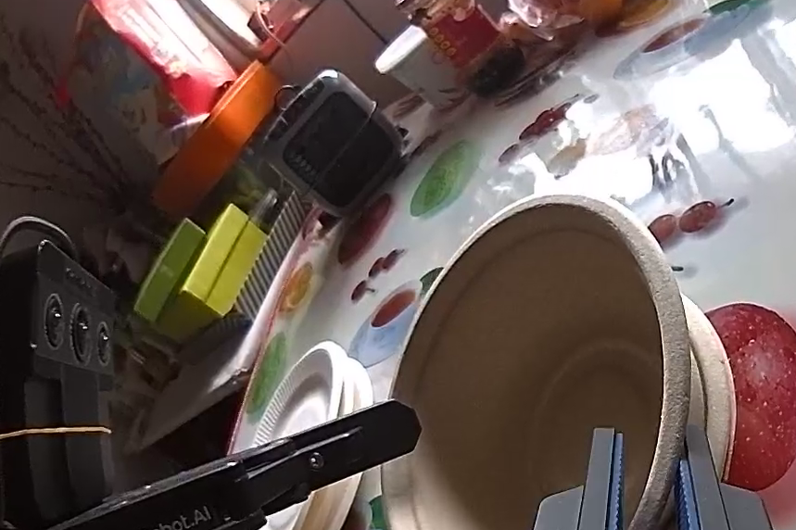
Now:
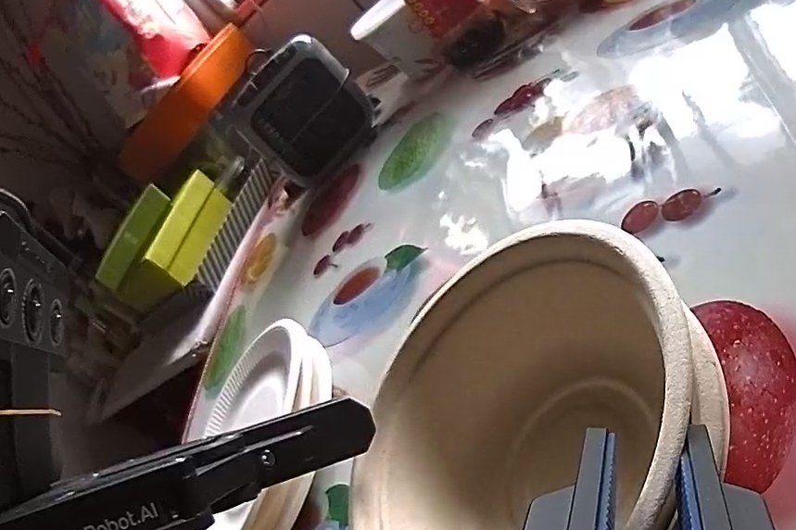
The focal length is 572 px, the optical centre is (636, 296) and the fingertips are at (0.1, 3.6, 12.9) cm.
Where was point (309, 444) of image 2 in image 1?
[357, 445]
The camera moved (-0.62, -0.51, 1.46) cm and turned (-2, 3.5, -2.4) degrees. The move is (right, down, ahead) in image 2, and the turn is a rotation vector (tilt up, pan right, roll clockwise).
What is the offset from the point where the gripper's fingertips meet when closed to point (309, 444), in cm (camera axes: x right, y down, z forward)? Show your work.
Same point in image 1: (357, 445)
Lens distortion: too large to triangulate
Depth ≈ 14.6 cm
Right of the camera ≈ -9.7 cm
Down from the camera ≈ 4.4 cm
Offset = (right, down, depth) - fingertips = (-9.7, 4.4, 14.6) - (0.1, 3.6, 12.9) = (-9.8, 0.8, 1.7) cm
Between the fingers? no
